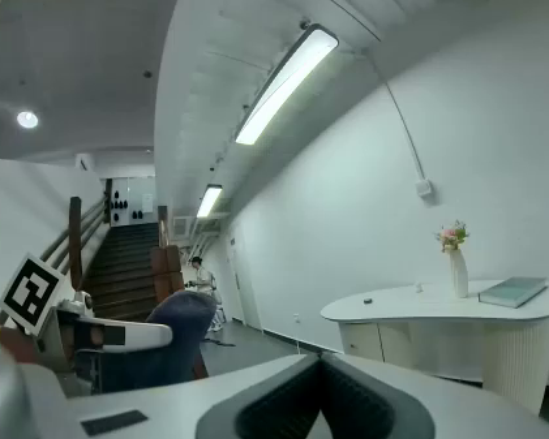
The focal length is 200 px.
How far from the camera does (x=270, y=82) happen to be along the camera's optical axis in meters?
1.259

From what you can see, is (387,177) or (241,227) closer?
(387,177)

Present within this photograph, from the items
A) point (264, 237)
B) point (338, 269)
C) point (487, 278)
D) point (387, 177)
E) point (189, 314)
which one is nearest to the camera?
point (189, 314)

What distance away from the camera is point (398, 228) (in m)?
1.120

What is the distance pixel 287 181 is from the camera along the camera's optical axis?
2.222 meters

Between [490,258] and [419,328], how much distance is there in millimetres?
650

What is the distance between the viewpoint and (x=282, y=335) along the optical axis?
2.454 meters

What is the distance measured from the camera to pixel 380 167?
124.6 centimetres

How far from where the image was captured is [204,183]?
3123mm

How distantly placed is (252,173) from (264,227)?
86.9 cm

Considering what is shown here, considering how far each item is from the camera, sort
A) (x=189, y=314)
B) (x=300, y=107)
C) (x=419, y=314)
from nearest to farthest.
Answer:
(x=189, y=314)
(x=419, y=314)
(x=300, y=107)

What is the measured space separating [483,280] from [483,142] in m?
0.747

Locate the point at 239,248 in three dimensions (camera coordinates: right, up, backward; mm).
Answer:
(-643, -504, -3598)

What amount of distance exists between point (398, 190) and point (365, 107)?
0.716 m

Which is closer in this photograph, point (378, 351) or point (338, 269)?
point (378, 351)

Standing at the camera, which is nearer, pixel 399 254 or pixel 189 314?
pixel 189 314

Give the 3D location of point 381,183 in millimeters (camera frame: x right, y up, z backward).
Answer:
(714, 275, -1235)

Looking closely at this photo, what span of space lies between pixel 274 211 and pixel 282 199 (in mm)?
228

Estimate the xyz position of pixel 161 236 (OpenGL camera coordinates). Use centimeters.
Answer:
(-159.1, -18.8, -270.4)

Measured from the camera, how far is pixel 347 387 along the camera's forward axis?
0.065 m

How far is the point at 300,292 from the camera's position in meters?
2.050

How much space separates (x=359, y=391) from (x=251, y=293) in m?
3.459

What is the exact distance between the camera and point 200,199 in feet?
11.891
